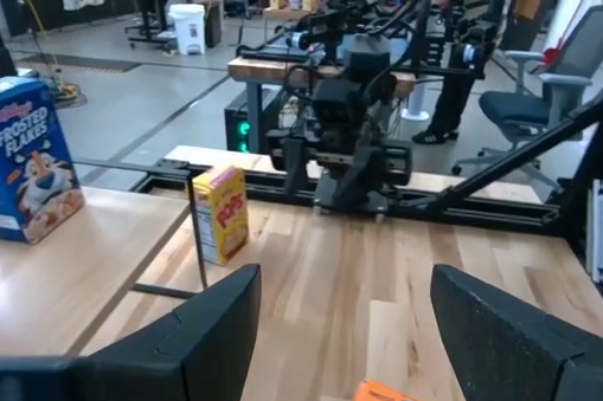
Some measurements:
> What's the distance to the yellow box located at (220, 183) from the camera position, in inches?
about 19.3 in
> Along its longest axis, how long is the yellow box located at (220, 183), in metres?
about 0.135 m
